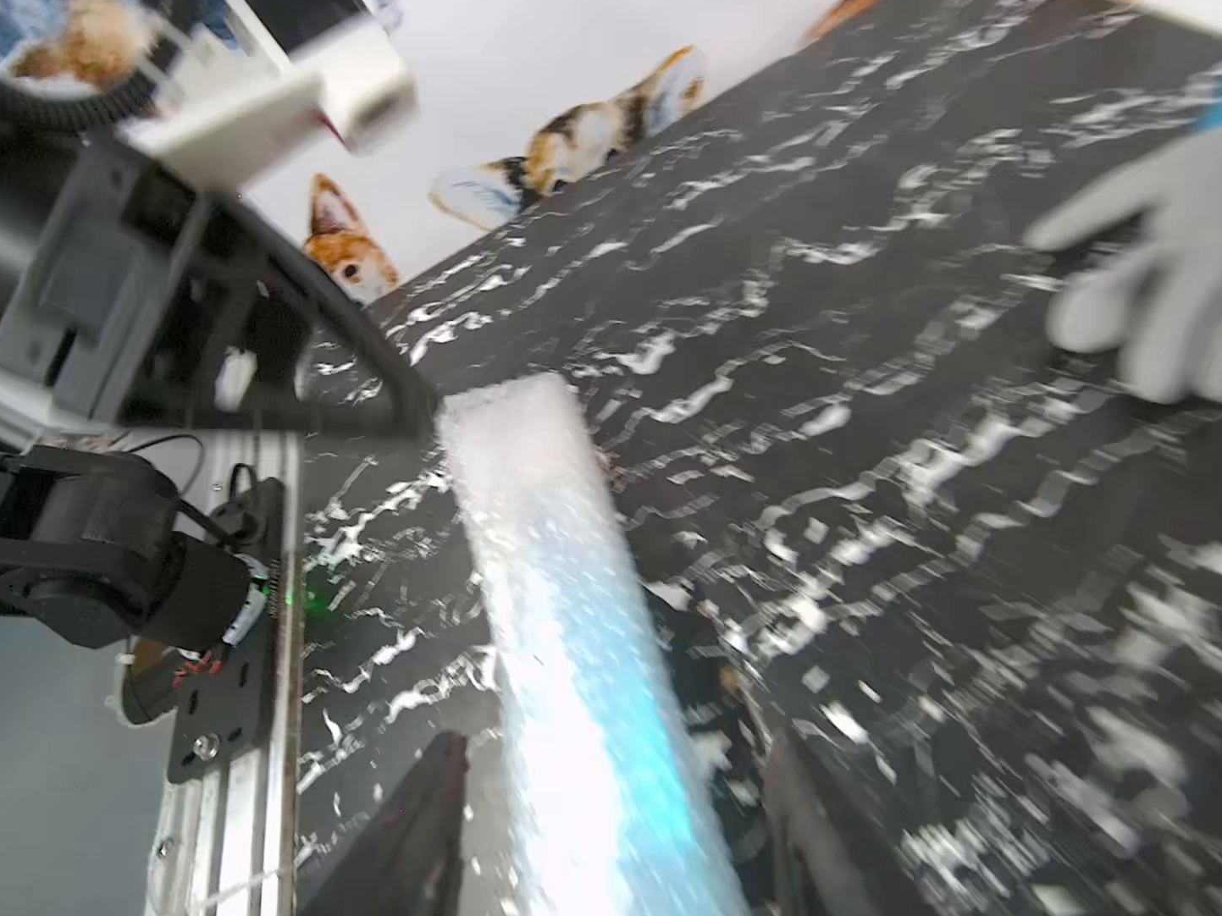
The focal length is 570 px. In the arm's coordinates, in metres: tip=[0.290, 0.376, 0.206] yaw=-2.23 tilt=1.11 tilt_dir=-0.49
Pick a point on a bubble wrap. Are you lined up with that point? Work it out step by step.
Bubble wrap: at (622, 864)
Going straight down, the gripper lands at: (765, 830)
Error right in the picture ≈ -0.044 m
Error up in the picture ≈ -0.011 m
Picture right, in the arm's axes = (cos(yaw), sin(yaw)) = (cos(-2.23), sin(-2.23)) = (-0.612, -0.790)
Picture up, in the arm's axes = (-sin(yaw), cos(yaw)) = (0.790, -0.612)
Move = error right × picture right + error up × picture up = -0.044 × (-0.612, -0.790) + (-0.011) × (0.790, -0.612) = (0.018, 0.041) m
Goal = tip + move = (0.290, 0.376) + (0.018, 0.041) = (0.308, 0.417) m
Distance to move = √(0.018² + 0.041²) = 0.045 m
Lined up (within 0.02 m)? 0.045 ≥ 0.02, so no
